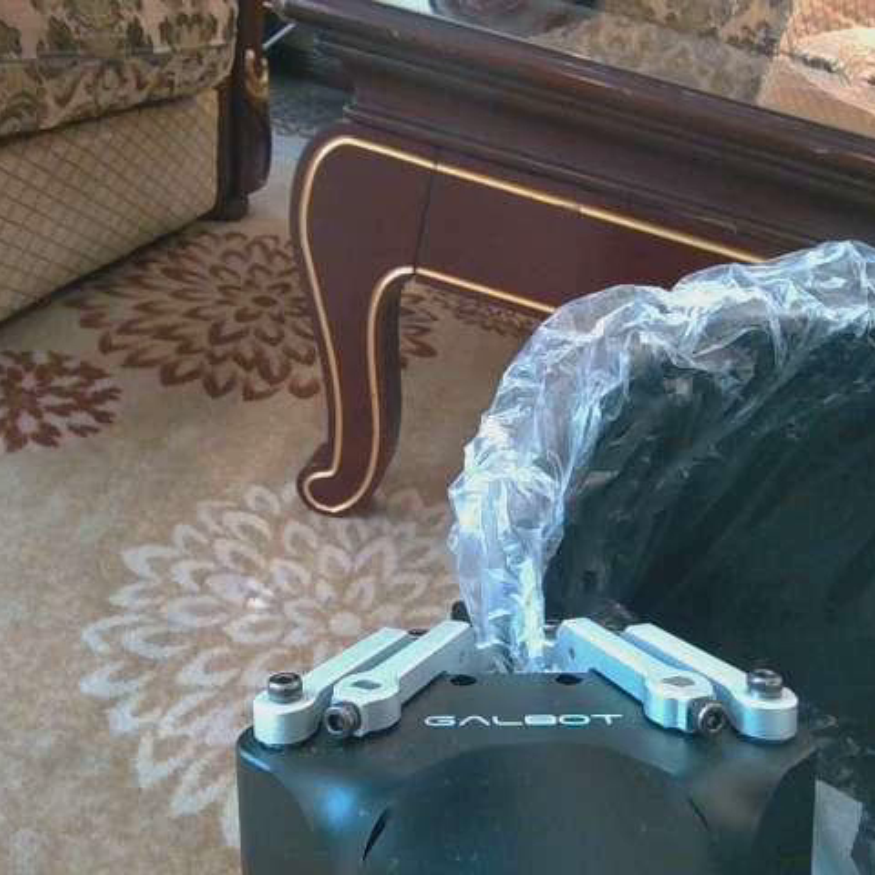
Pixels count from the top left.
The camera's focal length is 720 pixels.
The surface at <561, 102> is 484 millimetres above the floor.
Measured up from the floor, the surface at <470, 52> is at 501 millimetres.
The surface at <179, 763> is 0 millimetres above the floor.
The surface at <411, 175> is 396 millimetres above the floor.
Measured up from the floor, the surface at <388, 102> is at 447 millimetres.
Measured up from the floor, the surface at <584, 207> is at 412 millimetres.
